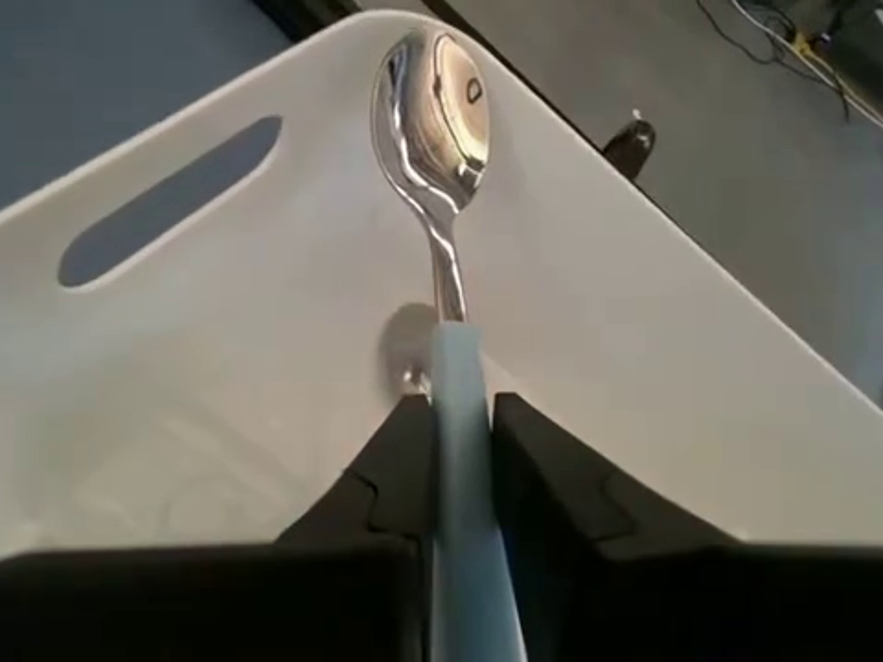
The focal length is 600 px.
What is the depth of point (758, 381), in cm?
15.8
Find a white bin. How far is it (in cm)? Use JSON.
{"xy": [133, 410], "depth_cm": 15.5}
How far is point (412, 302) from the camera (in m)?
0.20
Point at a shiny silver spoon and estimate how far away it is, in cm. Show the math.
Location: (427, 91)
Endpoints: (385, 175), (481, 175)
Span in the image = 481 - 385 = 96 px
Physical span ≈ 2.0 cm
Distance from the camera = focal length × physical span / span in the image = 600 × 2.0 / 96 = 12.5 cm
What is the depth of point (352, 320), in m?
0.19
